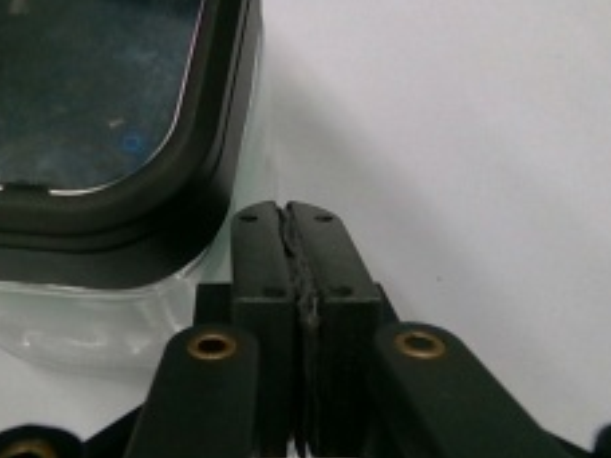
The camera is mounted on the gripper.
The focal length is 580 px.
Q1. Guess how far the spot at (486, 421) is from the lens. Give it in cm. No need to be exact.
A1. 6 centimeters

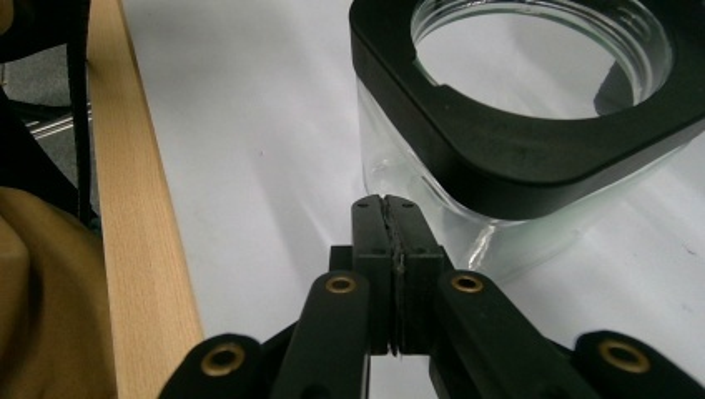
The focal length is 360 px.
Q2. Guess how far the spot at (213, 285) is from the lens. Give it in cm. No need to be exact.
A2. 15 centimeters

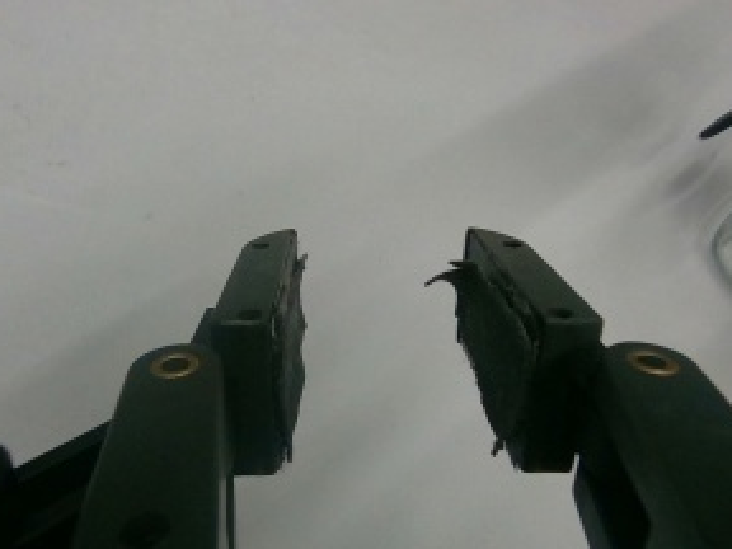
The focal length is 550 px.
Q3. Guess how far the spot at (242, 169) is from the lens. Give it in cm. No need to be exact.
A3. 18 centimeters

